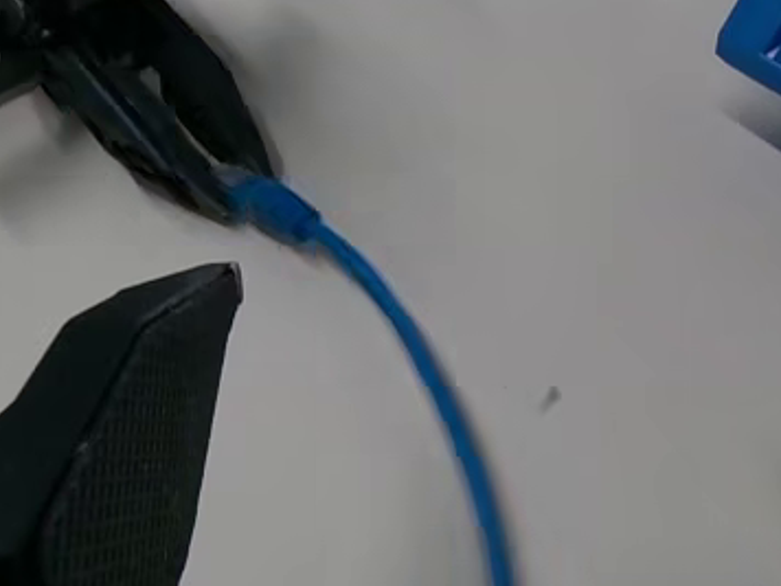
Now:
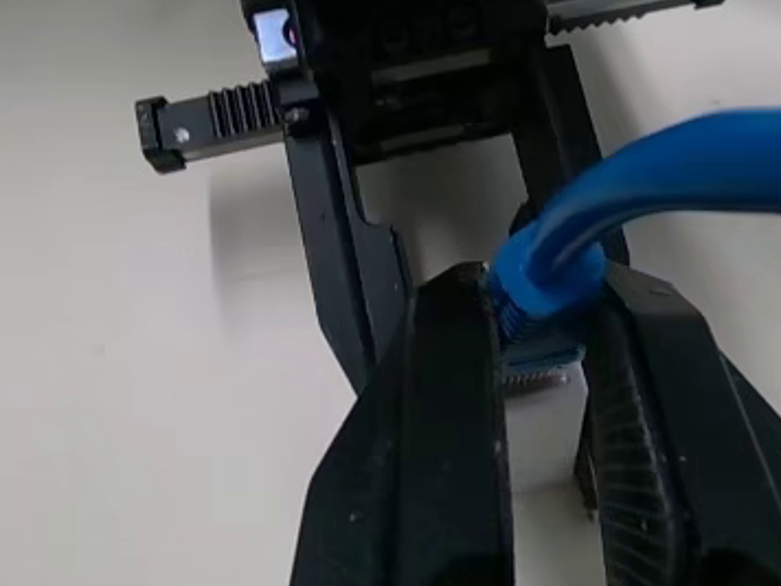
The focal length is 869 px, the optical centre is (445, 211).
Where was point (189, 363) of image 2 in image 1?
hidden
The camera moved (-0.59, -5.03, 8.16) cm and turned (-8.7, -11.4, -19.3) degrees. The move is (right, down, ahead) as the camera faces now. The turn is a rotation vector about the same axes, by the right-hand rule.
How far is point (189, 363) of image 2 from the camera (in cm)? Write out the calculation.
Match in image 1: hidden, so can't triangulate
Depth by eye ≈ 18.7 cm
